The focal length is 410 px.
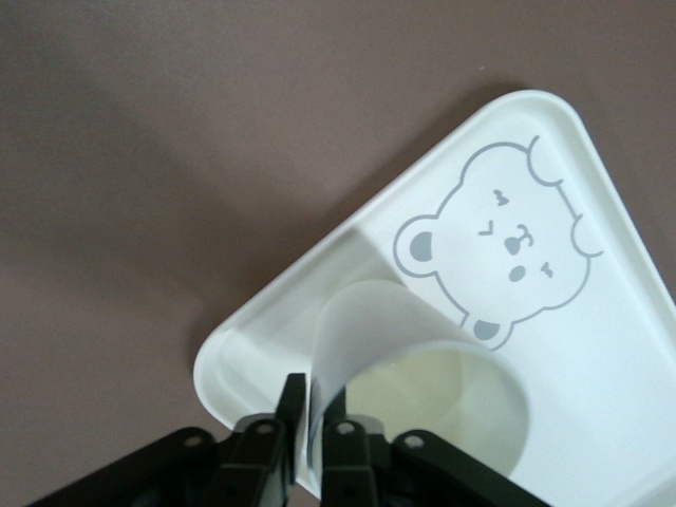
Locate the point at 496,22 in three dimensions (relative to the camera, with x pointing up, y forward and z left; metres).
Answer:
(0.103, 0.177, -0.068)

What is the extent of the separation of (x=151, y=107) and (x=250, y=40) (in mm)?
49

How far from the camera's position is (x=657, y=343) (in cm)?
24.3

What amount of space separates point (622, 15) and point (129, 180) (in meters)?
0.231

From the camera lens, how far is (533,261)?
212mm

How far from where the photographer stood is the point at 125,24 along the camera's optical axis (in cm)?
15.6

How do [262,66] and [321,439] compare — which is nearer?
[321,439]

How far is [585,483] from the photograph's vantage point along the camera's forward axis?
0.274 m

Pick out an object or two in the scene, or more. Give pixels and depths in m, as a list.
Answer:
- tray [623,350]: 0.241 m
- cup [423,360]: 0.201 m

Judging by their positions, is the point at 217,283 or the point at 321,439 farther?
the point at 217,283

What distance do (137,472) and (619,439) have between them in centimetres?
29.2

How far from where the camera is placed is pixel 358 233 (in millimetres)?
192

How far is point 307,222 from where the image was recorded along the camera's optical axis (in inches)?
7.52

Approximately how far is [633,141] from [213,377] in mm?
239

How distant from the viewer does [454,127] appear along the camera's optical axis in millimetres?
188

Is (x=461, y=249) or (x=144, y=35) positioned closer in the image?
(x=144, y=35)

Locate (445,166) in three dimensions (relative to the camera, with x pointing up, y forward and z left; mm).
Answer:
(42, 189, -48)

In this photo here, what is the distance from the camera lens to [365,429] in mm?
124
